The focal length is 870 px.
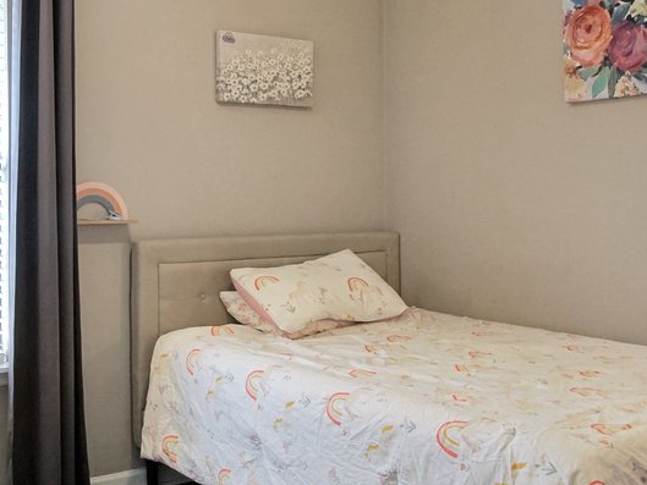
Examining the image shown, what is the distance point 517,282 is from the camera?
3833mm

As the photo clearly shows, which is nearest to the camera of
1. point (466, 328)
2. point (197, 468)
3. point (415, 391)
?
point (415, 391)

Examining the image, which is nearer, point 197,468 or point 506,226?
point 197,468

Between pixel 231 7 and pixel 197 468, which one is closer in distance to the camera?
pixel 197 468

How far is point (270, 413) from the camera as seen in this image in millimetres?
2739

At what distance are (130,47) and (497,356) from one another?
1859 mm

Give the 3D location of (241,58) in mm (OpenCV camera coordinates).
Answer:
(-369, -820, 3807)

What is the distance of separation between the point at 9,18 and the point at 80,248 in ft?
3.06

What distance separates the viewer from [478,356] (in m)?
3.04

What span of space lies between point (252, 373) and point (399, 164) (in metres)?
1.78

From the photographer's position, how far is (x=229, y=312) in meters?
3.63

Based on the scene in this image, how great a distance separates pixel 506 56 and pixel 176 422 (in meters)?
2.05

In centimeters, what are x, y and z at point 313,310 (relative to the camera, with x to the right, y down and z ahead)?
(-5, 27, 346)

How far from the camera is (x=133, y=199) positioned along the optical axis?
11.5 feet

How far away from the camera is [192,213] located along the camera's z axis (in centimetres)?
371

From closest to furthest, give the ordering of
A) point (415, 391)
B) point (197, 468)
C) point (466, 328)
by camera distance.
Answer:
point (415, 391), point (197, 468), point (466, 328)

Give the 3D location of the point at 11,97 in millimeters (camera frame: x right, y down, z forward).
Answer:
(-1154, -538, 3072)

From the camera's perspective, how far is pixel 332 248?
4.05m

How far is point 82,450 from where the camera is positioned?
326 centimetres

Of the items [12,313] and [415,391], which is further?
[12,313]

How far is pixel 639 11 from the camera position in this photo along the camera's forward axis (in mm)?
3315

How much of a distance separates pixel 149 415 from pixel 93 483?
0.39 meters

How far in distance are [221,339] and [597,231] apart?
1.51m
